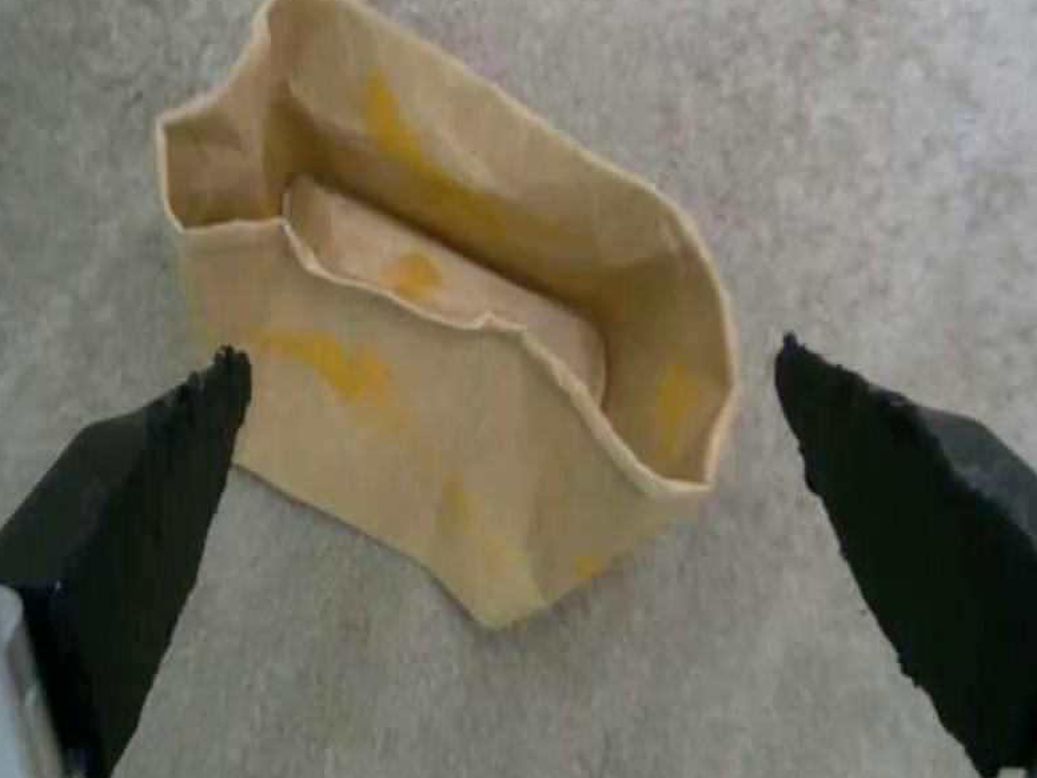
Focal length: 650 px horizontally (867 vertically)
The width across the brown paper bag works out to 0.164 m.
